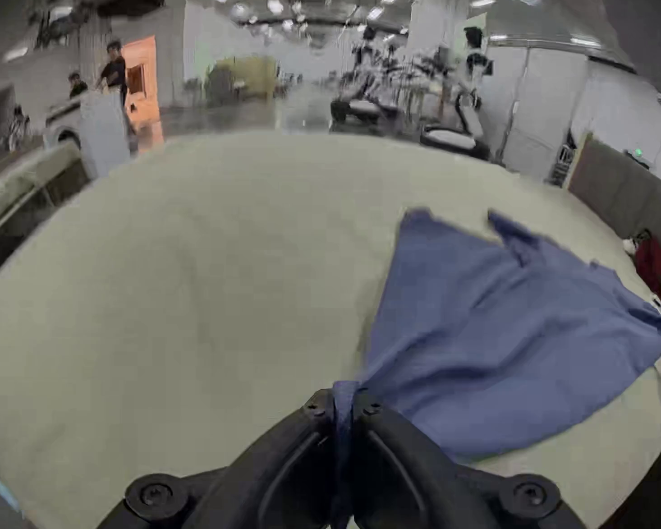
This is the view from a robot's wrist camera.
Given 400 cm, is point [520, 135] nearer the camera than that?
(A) No (B) Yes
B
Of the two, point [510, 392] and point [531, 253], which is closest to the camera?
(A) point [531, 253] (B) point [510, 392]
B
At what distance from the camera does point [430, 423] appear?
(A) 26 cm (B) 13 cm
B
Work out whether point [186, 306] or point [295, 138] is the more distant one.
(A) point [186, 306] (B) point [295, 138]
B
From where this photo was taken, how far away is point [543, 379]?
(A) 18 cm (B) 30 cm
A
